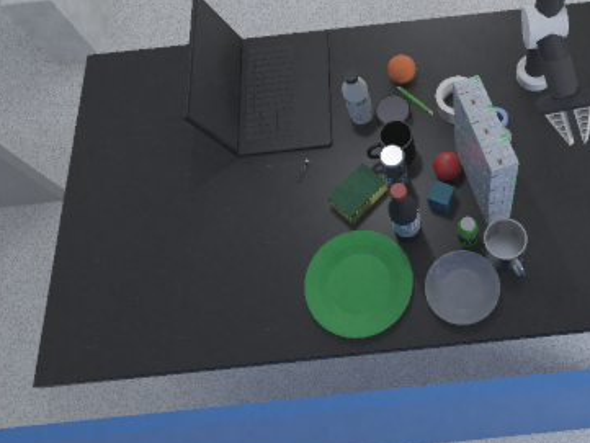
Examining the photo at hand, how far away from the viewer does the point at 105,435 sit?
3.256ft

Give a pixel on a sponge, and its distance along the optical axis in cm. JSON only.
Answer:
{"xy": [357, 193], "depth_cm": 148.5}

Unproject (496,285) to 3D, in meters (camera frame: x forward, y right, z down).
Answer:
(1.362, 0.415, 0.136)

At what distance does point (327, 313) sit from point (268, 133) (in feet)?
1.510

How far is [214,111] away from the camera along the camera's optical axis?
1554mm

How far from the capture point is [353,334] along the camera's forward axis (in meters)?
1.405

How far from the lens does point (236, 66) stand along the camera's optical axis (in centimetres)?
168.0

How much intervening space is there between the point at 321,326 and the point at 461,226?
361 millimetres

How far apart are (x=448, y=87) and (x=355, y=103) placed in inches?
9.20

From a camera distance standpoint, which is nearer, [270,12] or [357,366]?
[357,366]

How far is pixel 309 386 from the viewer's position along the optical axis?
2.183 meters

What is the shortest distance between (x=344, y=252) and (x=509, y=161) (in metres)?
0.456

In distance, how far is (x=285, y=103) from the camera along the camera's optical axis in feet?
5.382

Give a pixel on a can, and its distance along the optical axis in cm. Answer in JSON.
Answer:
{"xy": [393, 110], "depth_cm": 154.1}

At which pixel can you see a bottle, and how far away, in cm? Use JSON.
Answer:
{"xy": [404, 214], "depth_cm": 131.8}

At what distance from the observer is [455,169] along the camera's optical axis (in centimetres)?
144.0

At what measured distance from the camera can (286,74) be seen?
1.668m

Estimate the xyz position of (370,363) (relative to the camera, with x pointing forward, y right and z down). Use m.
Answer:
(2.160, 0.239, 0.447)
